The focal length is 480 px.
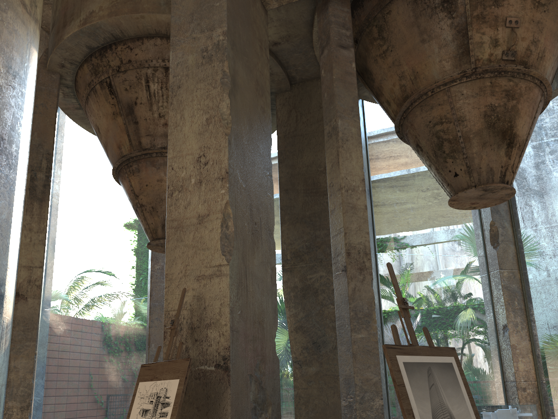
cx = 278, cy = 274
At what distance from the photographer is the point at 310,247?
7.54 meters

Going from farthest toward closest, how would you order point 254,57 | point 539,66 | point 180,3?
point 539,66 → point 254,57 → point 180,3

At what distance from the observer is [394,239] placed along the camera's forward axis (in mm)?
43341

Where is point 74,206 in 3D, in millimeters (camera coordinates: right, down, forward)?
(-10022, -3328, 23519)

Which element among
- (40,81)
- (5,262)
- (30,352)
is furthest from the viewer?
(5,262)

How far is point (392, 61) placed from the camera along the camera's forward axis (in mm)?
6263

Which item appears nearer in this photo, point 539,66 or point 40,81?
point 539,66

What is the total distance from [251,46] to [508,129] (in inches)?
127

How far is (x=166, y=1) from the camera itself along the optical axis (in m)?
6.59

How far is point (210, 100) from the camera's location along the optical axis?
4385mm

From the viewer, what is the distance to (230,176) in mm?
4182

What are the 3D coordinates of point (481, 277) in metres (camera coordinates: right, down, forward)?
(15.57, 0.24, 36.74)

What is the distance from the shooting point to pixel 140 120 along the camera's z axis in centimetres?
720

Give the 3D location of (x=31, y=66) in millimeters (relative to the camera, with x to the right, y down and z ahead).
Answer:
(-5759, -4819, 11135)

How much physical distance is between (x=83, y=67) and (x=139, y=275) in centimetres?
3701

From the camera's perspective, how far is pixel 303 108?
8122 millimetres

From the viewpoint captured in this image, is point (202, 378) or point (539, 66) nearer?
point (202, 378)

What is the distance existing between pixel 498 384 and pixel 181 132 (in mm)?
35359

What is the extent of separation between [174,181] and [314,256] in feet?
11.6

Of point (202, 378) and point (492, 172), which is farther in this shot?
point (492, 172)

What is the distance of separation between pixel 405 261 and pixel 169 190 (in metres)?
53.0

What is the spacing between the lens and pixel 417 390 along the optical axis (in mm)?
2741

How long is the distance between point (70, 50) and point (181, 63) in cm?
359
